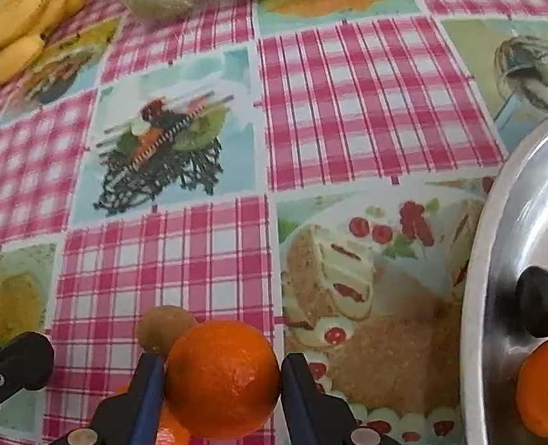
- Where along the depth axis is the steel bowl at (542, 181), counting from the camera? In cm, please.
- 14.5 centimetres
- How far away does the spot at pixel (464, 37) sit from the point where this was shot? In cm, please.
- 21.6 centimetres
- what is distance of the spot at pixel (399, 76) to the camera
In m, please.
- 0.211 metres
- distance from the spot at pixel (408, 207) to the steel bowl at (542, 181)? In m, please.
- 0.066 metres
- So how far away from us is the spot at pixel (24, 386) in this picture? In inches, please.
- 5.5 inches
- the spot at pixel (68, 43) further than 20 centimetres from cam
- Yes
